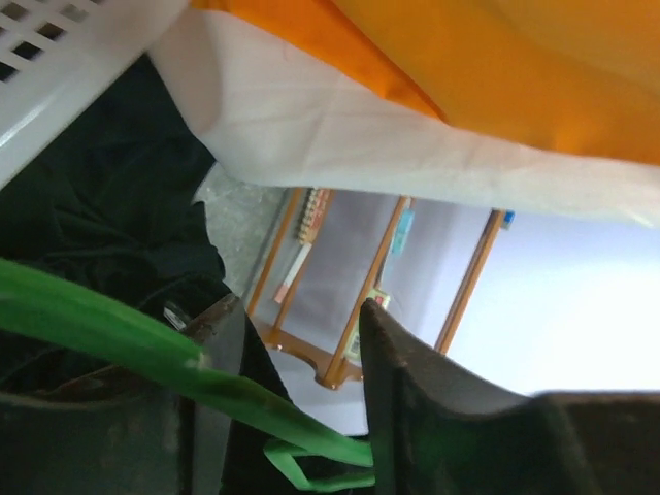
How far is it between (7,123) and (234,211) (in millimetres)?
390

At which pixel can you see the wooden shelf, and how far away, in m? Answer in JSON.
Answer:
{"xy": [377, 278], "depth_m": 0.710}

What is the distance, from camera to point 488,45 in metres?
0.143

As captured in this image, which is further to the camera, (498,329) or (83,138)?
(498,329)

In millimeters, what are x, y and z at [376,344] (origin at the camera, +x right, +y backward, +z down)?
(11, -105, 23)

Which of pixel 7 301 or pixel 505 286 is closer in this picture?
pixel 7 301

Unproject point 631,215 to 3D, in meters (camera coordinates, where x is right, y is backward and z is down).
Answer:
(0.129, -0.192, -0.014)

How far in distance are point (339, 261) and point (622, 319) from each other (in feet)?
1.642

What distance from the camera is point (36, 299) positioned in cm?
5.9

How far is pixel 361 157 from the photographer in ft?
0.656

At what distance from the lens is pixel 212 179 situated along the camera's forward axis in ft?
1.451

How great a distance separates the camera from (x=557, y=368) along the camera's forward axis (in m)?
0.774

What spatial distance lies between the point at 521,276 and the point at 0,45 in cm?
81.9

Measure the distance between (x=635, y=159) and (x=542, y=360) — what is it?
72.3 centimetres

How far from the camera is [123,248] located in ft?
0.953

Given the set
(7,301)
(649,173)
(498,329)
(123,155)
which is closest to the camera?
(7,301)

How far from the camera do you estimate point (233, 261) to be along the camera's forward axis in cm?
56.2

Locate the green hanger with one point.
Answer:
(37, 303)

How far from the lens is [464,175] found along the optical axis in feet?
0.637
